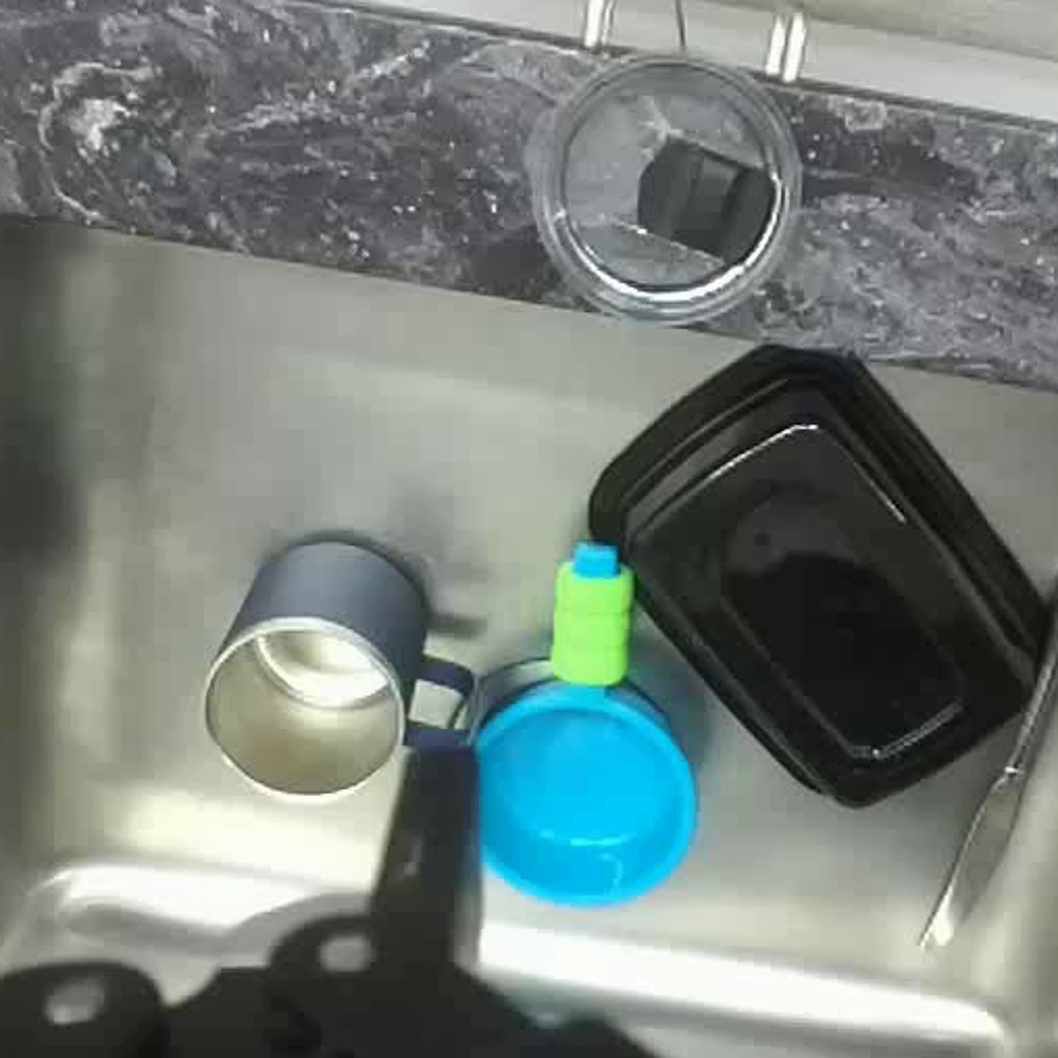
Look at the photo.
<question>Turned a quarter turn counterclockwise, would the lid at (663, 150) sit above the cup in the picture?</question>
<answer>yes</answer>
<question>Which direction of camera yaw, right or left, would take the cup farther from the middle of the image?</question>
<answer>right</answer>
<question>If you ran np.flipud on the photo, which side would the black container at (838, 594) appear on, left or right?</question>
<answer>right</answer>
